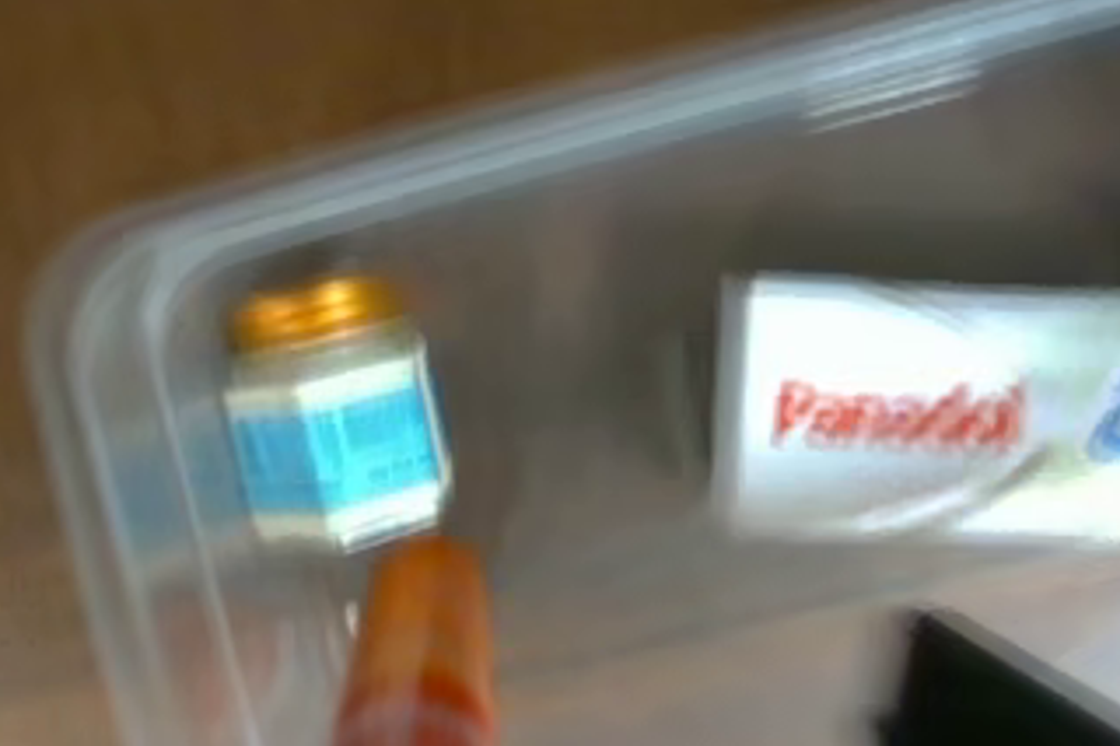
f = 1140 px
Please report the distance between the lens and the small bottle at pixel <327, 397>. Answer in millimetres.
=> I'd say 217 mm.
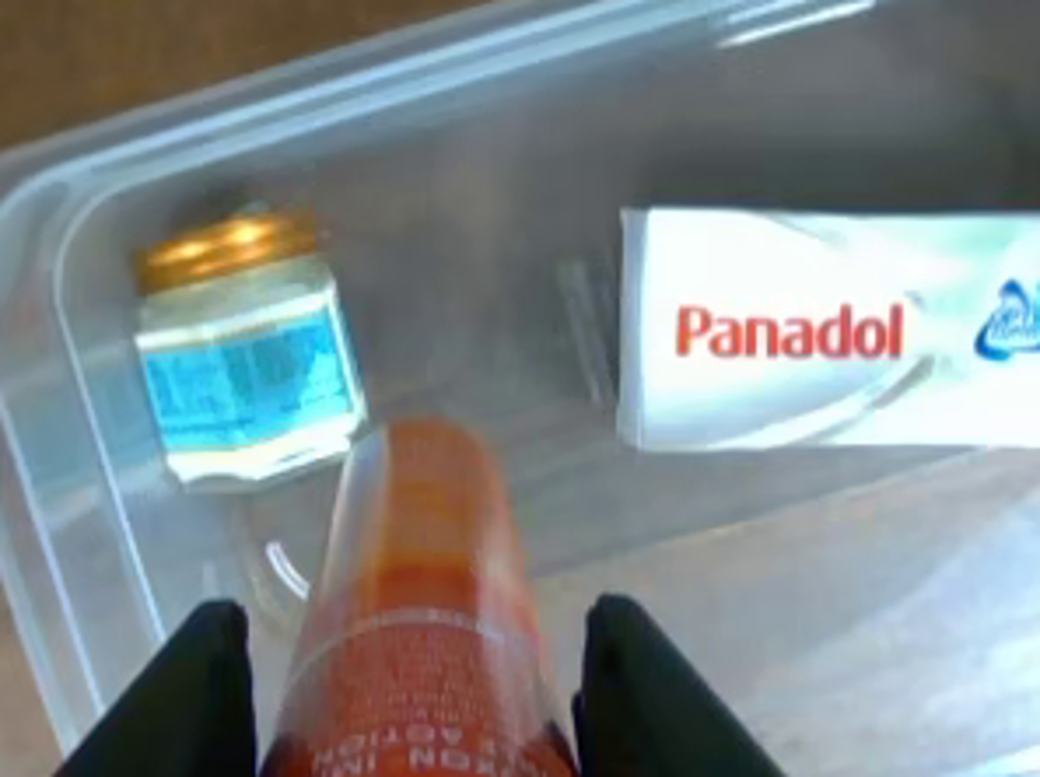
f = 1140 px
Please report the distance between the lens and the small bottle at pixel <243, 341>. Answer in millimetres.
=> I'd say 219 mm.
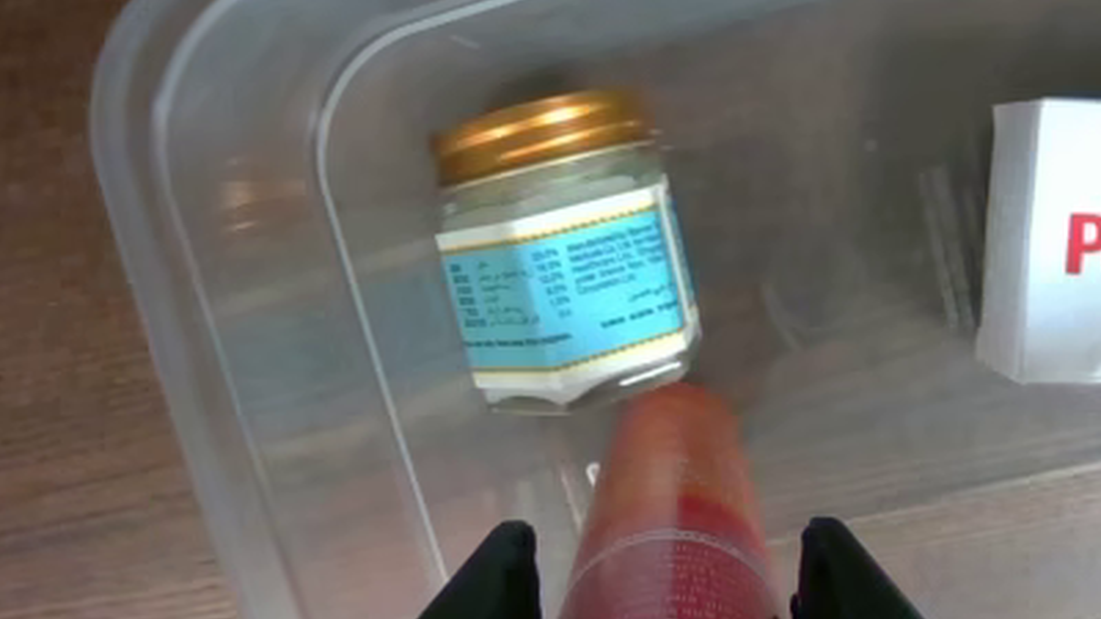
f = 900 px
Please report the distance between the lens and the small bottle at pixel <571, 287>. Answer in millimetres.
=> I'd say 147 mm.
